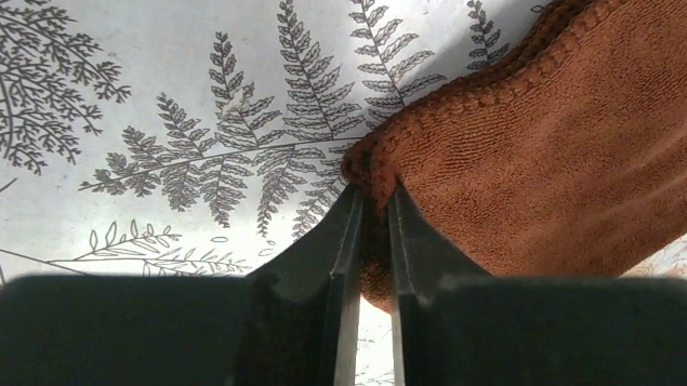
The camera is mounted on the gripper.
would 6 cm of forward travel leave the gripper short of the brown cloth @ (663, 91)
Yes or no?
no

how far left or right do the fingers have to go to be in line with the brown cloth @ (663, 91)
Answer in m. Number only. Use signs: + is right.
0.099

